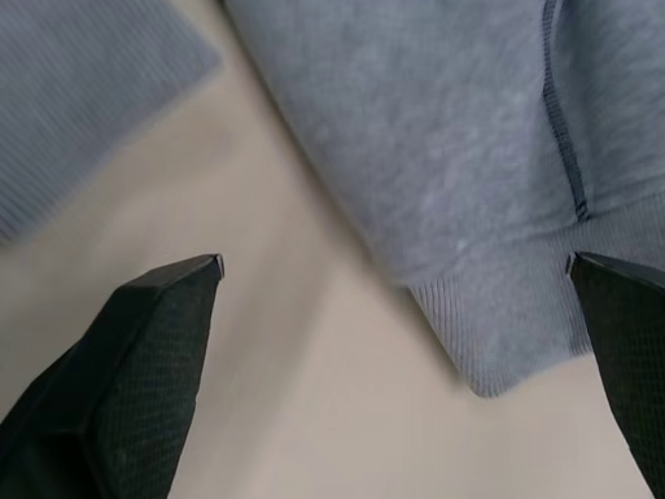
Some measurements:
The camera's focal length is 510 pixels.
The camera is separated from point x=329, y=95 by 129 mm.
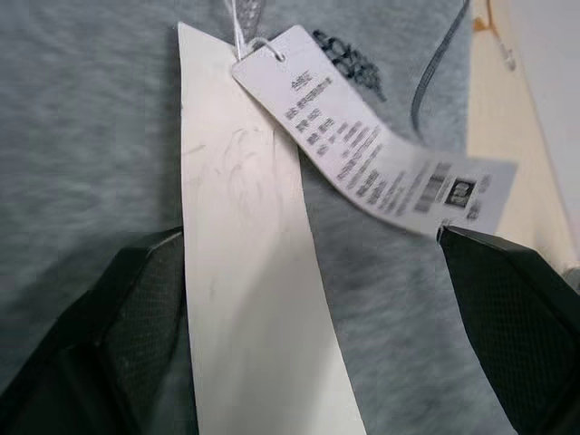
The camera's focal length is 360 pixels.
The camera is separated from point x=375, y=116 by 151 mm.
